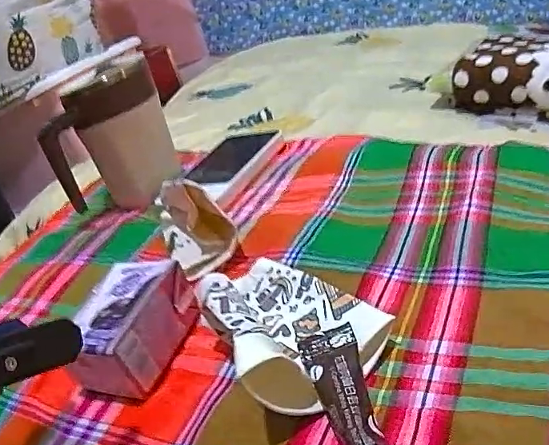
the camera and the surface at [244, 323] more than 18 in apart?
no
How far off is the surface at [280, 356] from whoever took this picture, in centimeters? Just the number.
18
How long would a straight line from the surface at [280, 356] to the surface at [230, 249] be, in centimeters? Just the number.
14
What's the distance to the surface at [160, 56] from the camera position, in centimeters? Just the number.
143
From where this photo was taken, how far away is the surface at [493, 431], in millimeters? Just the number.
166
